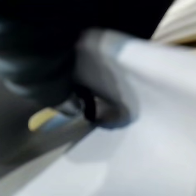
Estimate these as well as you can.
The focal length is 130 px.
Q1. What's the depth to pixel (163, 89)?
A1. ~8.3 centimeters

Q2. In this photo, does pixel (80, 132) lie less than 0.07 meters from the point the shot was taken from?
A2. no

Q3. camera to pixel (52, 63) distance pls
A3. ~7.0 centimeters

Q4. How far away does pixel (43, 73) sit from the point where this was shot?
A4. ~7.0 centimeters

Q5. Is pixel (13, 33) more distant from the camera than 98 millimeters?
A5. no

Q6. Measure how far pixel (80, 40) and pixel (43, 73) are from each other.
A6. ~2.8 centimeters

